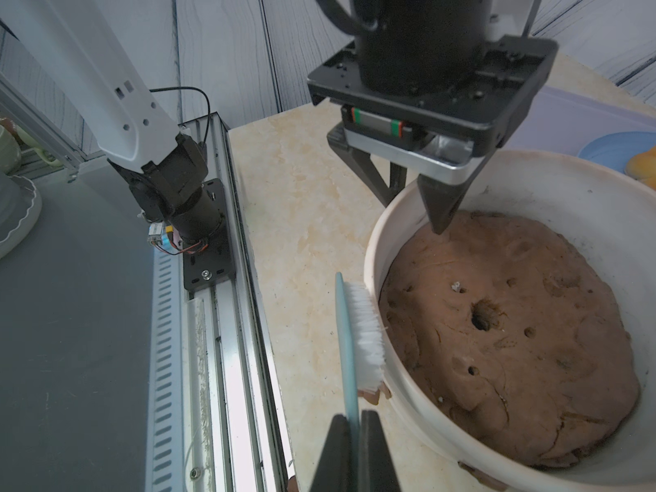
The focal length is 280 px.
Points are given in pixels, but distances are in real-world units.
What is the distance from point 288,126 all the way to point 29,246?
1.586ft

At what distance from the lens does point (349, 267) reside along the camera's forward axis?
37.1 cm

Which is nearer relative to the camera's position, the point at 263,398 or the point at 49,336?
the point at 263,398

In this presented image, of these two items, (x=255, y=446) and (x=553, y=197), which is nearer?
(x=553, y=197)

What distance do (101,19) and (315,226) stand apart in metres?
0.281

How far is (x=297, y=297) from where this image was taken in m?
0.364

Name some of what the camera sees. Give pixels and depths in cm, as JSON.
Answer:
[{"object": "brown soil mound", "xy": [513, 341], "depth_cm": 17.1}, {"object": "blue plate", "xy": [608, 149], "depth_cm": 36.7}]

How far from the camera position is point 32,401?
1.171 feet

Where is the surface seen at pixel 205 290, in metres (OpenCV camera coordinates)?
(-0.169, 0.059, 0.398)

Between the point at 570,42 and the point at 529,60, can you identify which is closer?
the point at 529,60

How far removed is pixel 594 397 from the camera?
147mm

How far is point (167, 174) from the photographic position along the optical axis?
341 mm

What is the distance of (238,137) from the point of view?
0.579 metres

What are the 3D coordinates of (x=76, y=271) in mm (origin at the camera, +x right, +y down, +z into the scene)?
(-386, 38, 458)

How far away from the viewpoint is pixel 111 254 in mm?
464

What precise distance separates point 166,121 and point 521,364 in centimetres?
39.7

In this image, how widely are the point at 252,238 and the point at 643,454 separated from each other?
1.396 feet

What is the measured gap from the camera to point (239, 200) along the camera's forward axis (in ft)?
1.597
